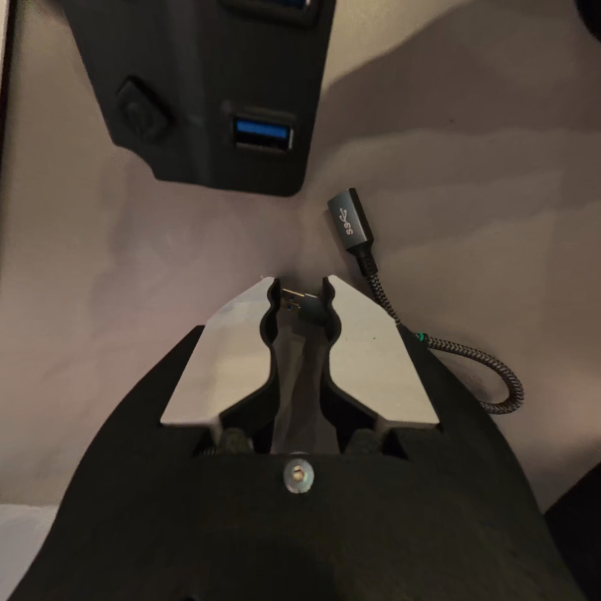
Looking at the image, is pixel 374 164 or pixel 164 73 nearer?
pixel 164 73

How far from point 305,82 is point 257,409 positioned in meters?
0.077

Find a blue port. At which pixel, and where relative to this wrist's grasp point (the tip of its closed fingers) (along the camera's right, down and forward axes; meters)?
(263,133), offset (-0.009, -0.026, -0.087)

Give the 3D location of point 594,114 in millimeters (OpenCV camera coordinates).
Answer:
(176, -111, 150)

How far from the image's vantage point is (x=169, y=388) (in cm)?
7.0

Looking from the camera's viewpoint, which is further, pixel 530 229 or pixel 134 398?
pixel 530 229

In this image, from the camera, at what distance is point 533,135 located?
14.9 cm

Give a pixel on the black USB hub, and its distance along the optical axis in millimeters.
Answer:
(201, 97), 50 millimeters

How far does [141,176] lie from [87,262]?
57mm

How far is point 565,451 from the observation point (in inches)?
6.25

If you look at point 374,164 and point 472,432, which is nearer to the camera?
point 472,432

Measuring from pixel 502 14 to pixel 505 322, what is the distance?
17.9cm

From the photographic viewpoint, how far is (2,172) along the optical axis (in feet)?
0.448

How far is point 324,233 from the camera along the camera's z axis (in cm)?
14.7

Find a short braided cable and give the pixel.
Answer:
[504, 372]

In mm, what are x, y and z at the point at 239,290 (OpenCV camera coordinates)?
(-35, -6, 146)

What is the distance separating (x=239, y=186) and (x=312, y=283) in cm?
8.8

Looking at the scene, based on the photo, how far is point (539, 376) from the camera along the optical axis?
0.512 feet

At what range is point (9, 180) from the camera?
0.449 ft

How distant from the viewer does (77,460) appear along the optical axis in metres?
0.146
